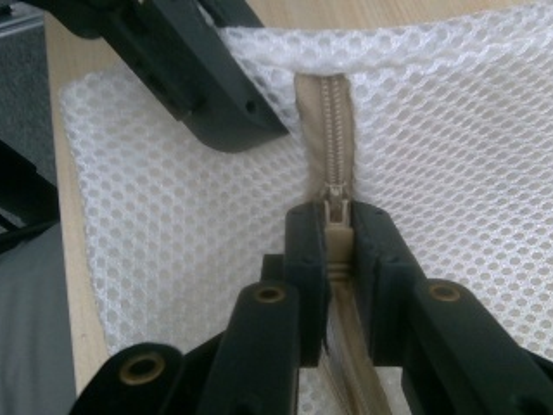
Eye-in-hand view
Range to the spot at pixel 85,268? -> It's roughly 14.2 centimeters from the lens.
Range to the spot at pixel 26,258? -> It's roughly 22.5 centimeters from the lens.
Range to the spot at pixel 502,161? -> It's roughly 10.9 centimeters from the lens.
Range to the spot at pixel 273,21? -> It's roughly 16.0 centimeters from the lens.
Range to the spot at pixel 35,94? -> It's roughly 94.4 centimeters from the lens.
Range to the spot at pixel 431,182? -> It's roughly 10.9 centimeters from the lens.
